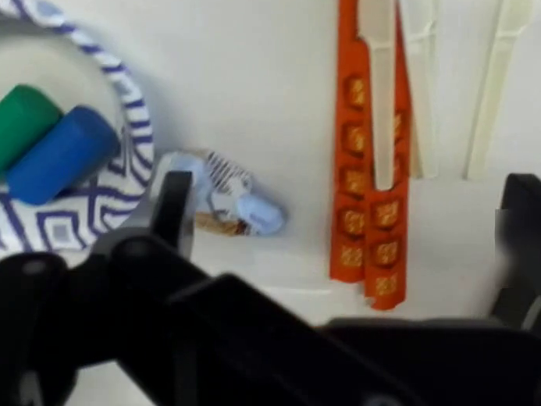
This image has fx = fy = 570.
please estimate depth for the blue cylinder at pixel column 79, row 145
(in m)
0.306 metres
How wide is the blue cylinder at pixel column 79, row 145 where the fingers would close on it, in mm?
32 millimetres
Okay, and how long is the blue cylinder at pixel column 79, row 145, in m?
0.066 metres
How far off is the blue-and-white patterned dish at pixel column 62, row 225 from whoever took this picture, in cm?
32.7 centimetres
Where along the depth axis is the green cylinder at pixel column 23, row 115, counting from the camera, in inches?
12.0 inches
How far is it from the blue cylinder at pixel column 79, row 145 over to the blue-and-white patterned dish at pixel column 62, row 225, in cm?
5.3 centimetres
